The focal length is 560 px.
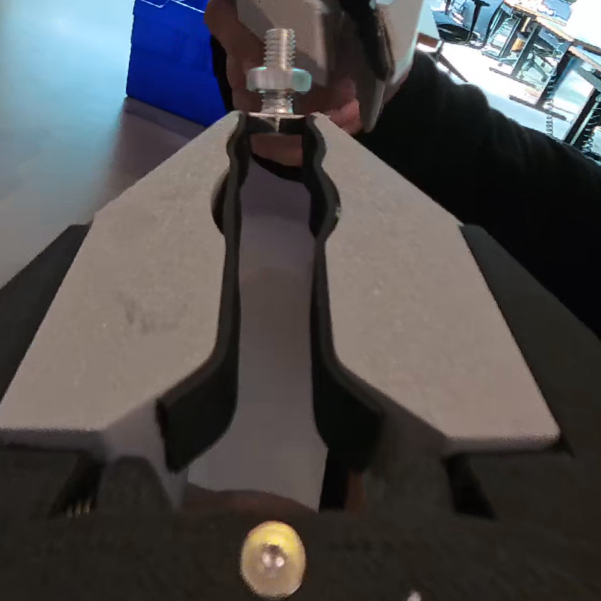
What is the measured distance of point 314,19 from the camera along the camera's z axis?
14.6 cm

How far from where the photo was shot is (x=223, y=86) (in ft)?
1.050

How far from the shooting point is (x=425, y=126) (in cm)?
34.2

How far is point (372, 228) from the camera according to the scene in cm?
9.5

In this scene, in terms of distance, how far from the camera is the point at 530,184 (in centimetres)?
36.3

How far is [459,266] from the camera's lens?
8.9 centimetres

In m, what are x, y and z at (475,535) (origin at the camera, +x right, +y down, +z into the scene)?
(0.016, 0.020, 0.059)

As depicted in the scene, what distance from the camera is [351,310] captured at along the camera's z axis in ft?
0.269

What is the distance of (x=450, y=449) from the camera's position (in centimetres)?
6.9

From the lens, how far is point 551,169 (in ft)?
1.199
